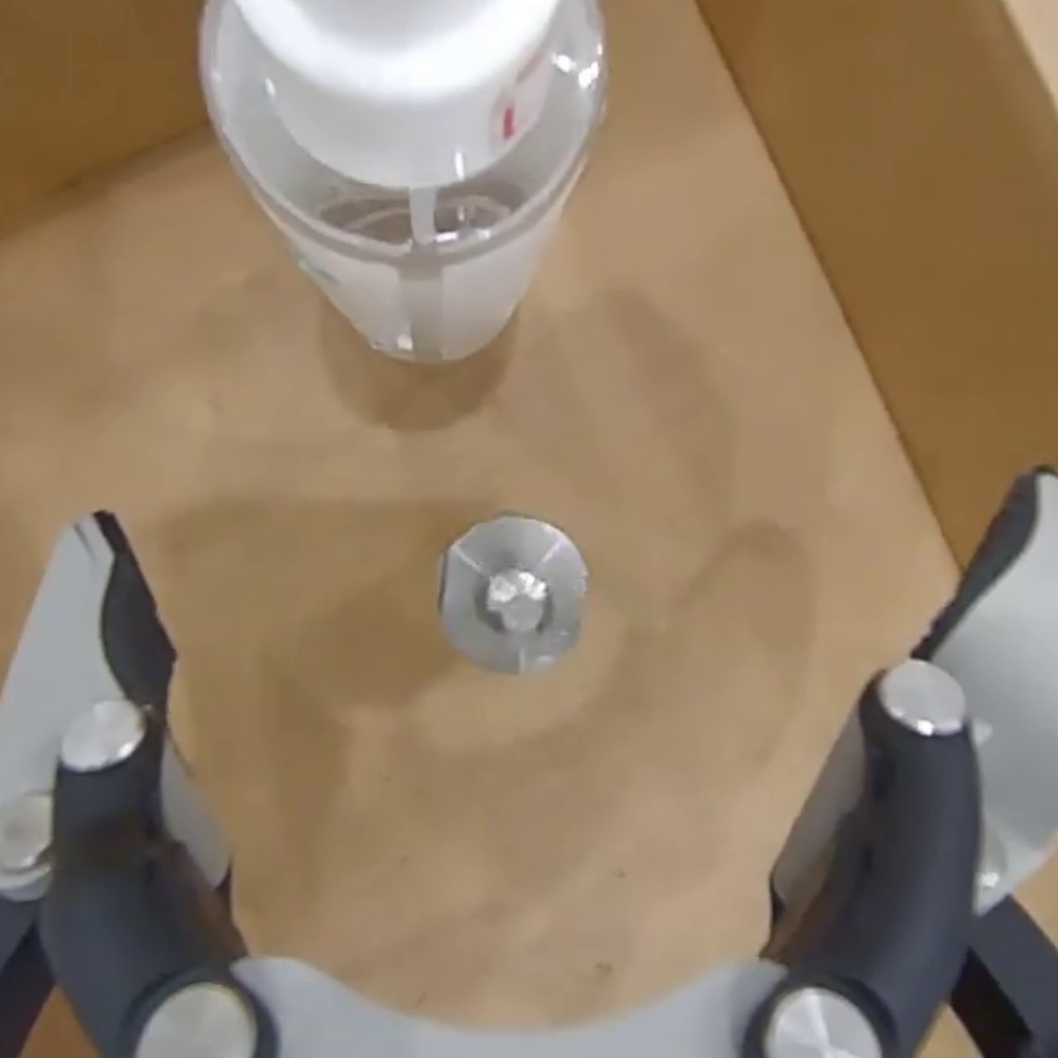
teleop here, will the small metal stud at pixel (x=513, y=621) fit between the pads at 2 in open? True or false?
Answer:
True
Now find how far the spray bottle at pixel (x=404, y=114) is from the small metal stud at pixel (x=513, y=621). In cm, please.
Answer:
Roughly 12.6 cm
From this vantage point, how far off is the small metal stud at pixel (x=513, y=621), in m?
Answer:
Roughly 0.177 m
